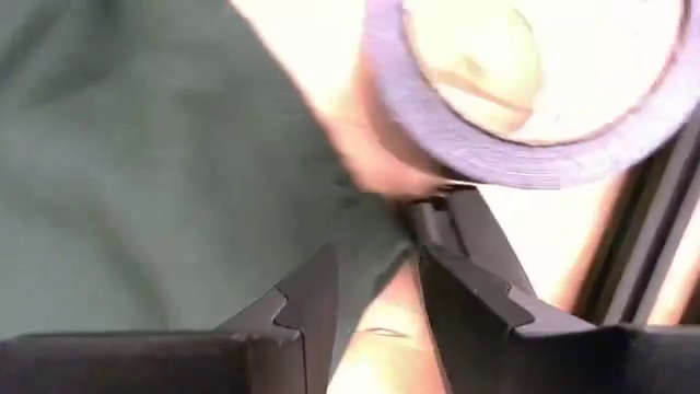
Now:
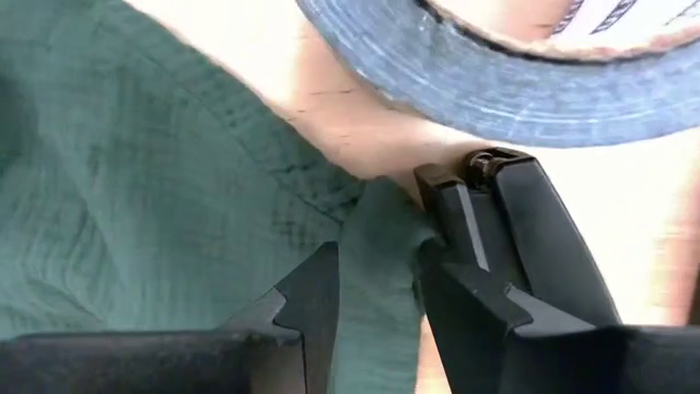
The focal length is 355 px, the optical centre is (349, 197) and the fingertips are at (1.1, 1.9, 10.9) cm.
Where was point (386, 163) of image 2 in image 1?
[378, 186]
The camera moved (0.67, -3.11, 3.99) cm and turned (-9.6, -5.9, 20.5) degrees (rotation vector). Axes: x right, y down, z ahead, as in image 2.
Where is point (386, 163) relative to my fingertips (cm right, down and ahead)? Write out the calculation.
Same point in image 1: (378, 186)
Lens distortion: small
Without the rotation = (378, 186) rotated by (9.6, 5.9, -20.5) degrees = (399, 110)
Shift in y = 110 − 163 = -53 px
Pixels from centre = 110 − 197 = -87 px
Depth = (focal length × move down − pixels from centre × move ahead) ÷ shift = (355 × (-3.11) − (-87) × 3.99) ÷ (-53) = (-1104.05 − (-347.13)) ÷ (-53) = -756.92 ÷ (-53) = 14.3 cm
Right of the camera = (x − centre x) × depth ÷ focal length = (386 − 349) × 14.3 ÷ 355 = 1.5 cm
Down from the camera = (y − centre y) × depth ÷ focal length = (163 − 197) × 14.3 ÷ 355 = -1.4 cm
Offset = (right, down, depth) − fingertips = (1.5, -1.4, 14.3) − (1.1, 1.9, 10.9) = (0.4, -3.3, 3.4) cm
If I closed now, would that point be between the fingertips? no
